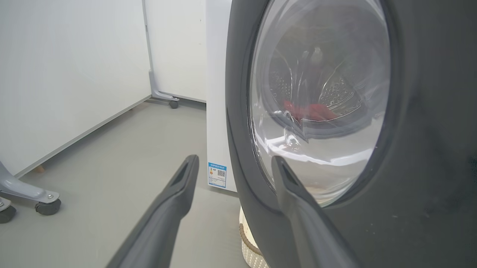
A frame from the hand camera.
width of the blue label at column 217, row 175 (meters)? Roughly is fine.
0.06 m
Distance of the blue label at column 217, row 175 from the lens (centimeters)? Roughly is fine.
60 cm
